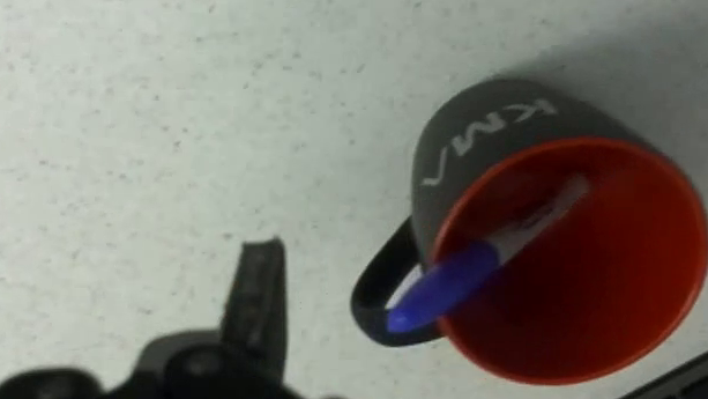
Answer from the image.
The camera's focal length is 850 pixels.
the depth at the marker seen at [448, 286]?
about 0.254 m
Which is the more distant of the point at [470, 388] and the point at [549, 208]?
the point at [470, 388]
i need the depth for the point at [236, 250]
about 0.353 m
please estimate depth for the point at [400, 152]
about 0.341 m
